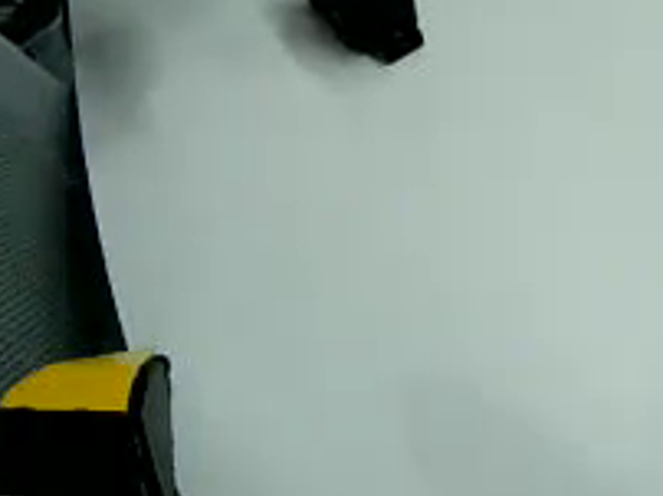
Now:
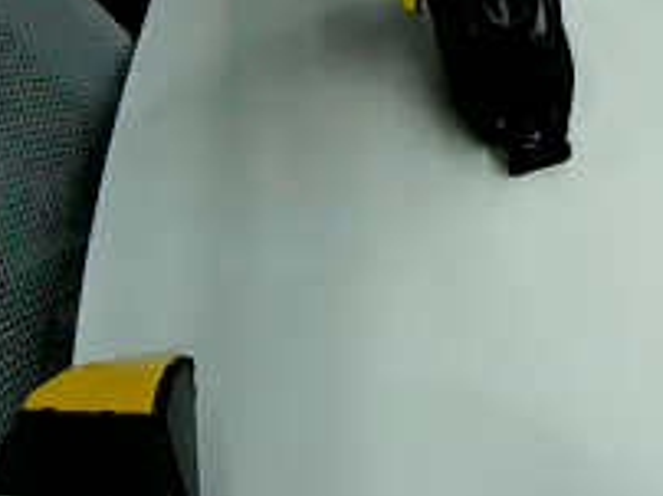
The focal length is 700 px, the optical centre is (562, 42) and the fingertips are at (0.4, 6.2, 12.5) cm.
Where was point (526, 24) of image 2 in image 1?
out of view
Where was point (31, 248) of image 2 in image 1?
[19, 271]
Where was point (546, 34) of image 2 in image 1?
out of view
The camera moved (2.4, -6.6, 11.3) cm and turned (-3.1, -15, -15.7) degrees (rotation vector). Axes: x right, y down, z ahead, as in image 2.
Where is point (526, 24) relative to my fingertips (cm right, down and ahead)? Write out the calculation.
In image 1: out of view, so can't triangulate
Estimated depth ~ 23.5 cm
Right of the camera = (x - centre x) * depth / focal length = (526 - 562) * 23.5 / 700 = -1.2 cm
Down from the camera = (y - centre y) * depth / focal length = (24 - 42) * 23.5 / 700 = -0.6 cm
Offset = (right, down, depth) - fingertips = (-1.2, -0.6, 23.5) - (0.4, 6.2, 12.5) = (-1.6, -6.8, 11.0) cm
Between the fingers? no
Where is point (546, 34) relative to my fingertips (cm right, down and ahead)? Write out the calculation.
In image 1: out of view, so can't triangulate
Estimated depth ~ 24.1 cm
Right of the camera = (x - centre x) * depth / focal length = (546 - 562) * 24.1 / 700 = -0.6 cm
Down from the camera = (y - centre y) * depth / focal length = (34 - 42) * 24.1 / 700 = -0.3 cm
Offset = (right, down, depth) - fingertips = (-0.6, -0.3, 24.1) - (0.4, 6.2, 12.5) = (-1.0, -6.5, 11.6) cm
Between the fingers? no
